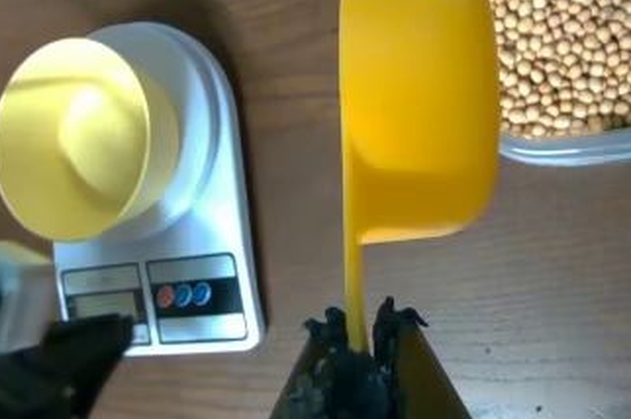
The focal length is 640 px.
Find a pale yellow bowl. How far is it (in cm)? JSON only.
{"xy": [85, 132], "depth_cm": 41.7}
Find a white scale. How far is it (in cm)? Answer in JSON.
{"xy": [163, 271], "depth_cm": 41.0}
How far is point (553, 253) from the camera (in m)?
0.346
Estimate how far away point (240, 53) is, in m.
0.425
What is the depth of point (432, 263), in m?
0.370
